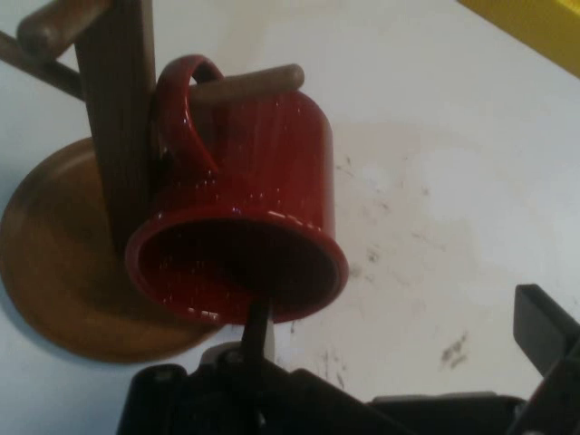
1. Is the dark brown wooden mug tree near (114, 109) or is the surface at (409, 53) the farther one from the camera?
the surface at (409, 53)
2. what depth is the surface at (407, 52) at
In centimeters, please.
47.4 centimeters
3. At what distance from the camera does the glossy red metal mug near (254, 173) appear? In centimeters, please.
22.3 centimeters
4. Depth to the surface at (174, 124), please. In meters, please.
0.209 meters
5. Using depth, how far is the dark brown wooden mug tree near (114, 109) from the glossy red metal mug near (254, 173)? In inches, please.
2.3 inches
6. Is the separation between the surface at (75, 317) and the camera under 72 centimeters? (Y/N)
Y
